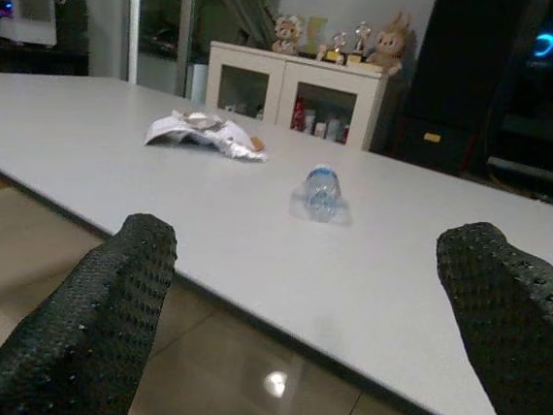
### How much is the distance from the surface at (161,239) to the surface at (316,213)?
45.8 cm

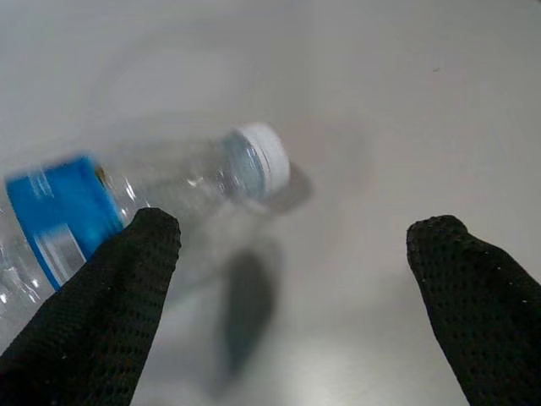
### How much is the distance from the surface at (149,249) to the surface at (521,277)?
7.7 cm

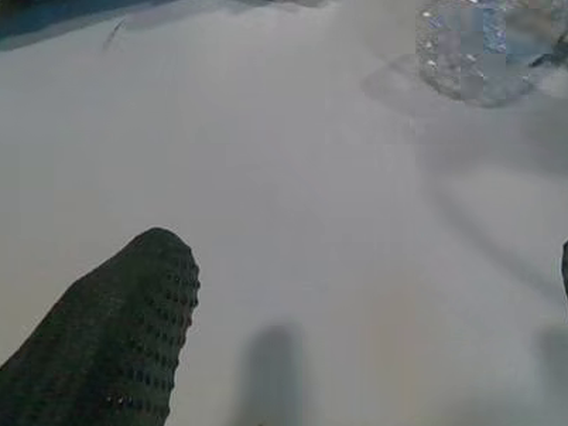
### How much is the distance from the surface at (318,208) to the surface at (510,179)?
7.6 cm

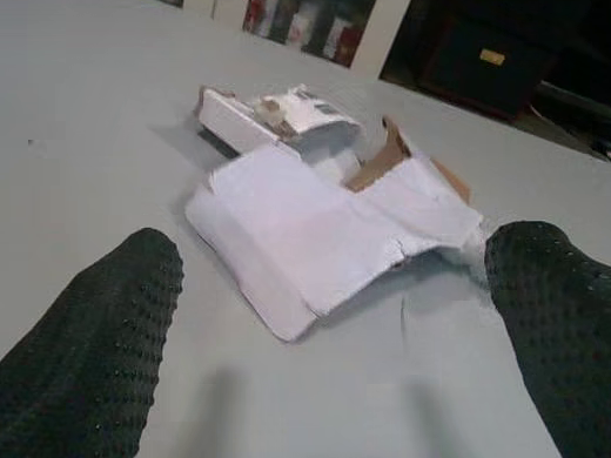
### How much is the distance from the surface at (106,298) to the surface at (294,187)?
18.1 cm

